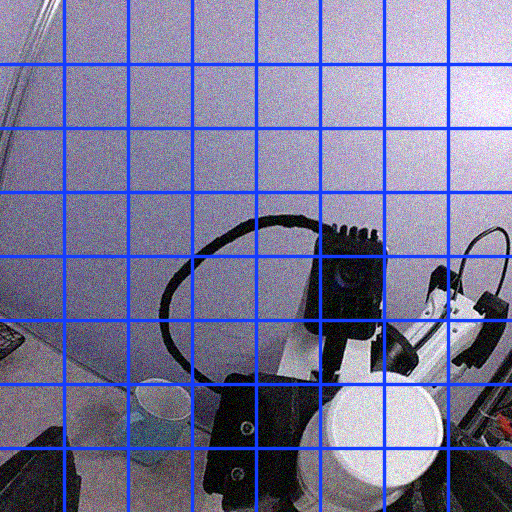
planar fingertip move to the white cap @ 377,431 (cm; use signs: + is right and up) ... (3, 2)
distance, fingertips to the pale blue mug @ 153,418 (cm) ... 43
